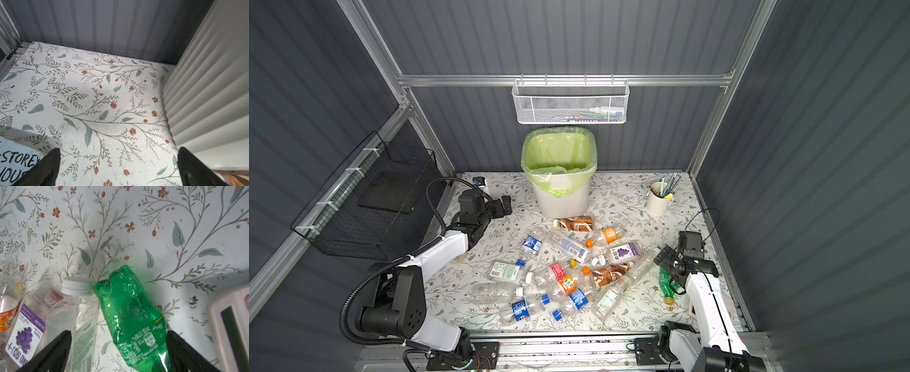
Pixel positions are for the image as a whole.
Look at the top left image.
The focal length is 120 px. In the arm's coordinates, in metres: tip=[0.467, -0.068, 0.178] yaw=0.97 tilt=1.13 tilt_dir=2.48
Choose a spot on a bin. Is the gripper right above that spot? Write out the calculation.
Bin: at (223, 90)
Spot straight below the gripper: (105, 173)
Gap right in the image ≈ 0.130 m
Gap up in the image ≈ 0.066 m
Image right, in the arm's axes = (cos(yaw), sin(yaw)) = (cos(0.97), sin(0.97)) = (0.565, 0.825)
Image up, in the arm's axes = (-sin(yaw), cos(yaw)) = (-0.825, 0.565)
Move = gap right × image right + gap up × image up = 0.130 × (0.565, 0.825) + 0.066 × (-0.825, 0.565) = (0.019, 0.145) m
New position = tip + move = (0.467, -0.068) + (0.019, 0.145) = (0.486, 0.077) m
Length of the move = √(0.019² + 0.145²) = 0.146 m
Lined up (within 0.02 m)? 0.146 ≥ 0.02, so no
